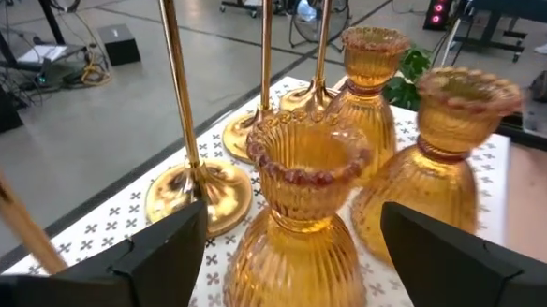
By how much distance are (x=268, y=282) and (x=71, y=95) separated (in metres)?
2.783

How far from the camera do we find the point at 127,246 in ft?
0.225

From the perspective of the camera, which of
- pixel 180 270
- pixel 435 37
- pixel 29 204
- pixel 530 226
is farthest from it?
pixel 435 37

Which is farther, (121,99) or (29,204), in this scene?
(121,99)

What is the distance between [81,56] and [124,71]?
0.475 metres

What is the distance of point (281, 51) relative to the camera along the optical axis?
3044 mm

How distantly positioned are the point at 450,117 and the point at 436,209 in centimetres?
4.8

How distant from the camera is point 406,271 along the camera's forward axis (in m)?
0.091

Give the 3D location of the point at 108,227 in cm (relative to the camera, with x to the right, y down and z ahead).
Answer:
(-9.8, 4.4, 17.5)

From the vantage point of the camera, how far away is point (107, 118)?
210.7cm

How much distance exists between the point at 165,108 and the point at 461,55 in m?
2.792

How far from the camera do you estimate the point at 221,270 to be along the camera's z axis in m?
0.157

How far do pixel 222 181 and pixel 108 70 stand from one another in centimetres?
304.0

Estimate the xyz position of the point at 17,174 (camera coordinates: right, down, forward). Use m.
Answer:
(-1.414, 0.116, 1.630)

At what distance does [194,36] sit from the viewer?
3.425 meters

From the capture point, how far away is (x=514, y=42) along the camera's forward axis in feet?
10.055

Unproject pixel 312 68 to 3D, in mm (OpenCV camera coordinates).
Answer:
(348, -759, 2749)

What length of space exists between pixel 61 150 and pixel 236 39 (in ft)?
7.122

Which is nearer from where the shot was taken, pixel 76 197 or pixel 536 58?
pixel 76 197

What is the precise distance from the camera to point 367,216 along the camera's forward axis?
171 mm

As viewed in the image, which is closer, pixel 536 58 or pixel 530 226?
pixel 530 226

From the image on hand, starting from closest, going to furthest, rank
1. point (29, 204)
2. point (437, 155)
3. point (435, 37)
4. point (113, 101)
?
point (437, 155) < point (29, 204) < point (113, 101) < point (435, 37)

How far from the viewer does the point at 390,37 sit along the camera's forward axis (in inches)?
7.07
